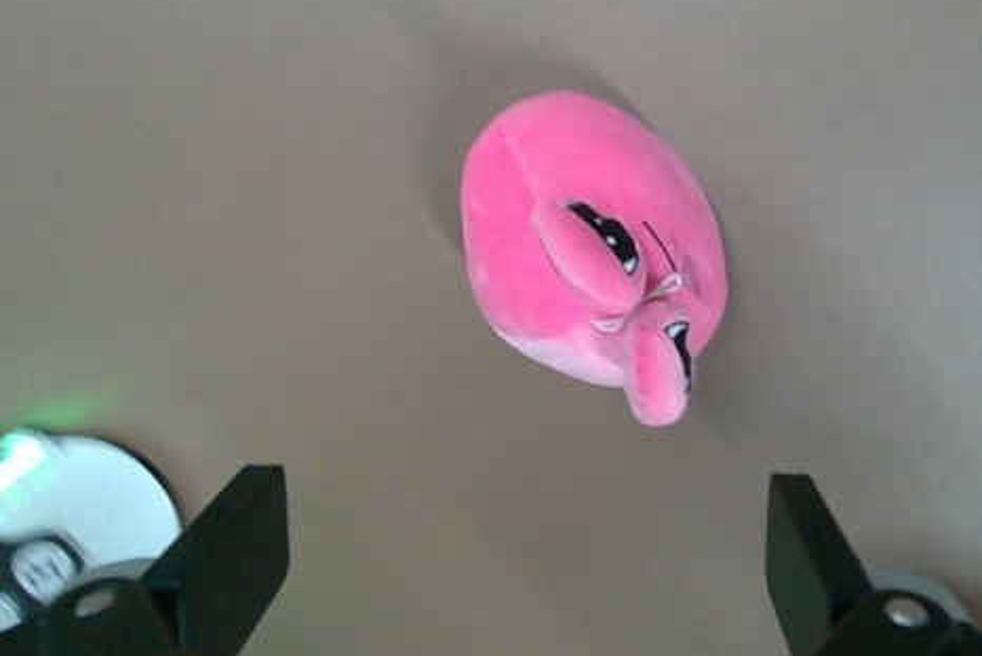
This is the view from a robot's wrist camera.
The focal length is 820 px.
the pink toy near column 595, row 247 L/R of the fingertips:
right
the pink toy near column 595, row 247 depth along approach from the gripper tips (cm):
21
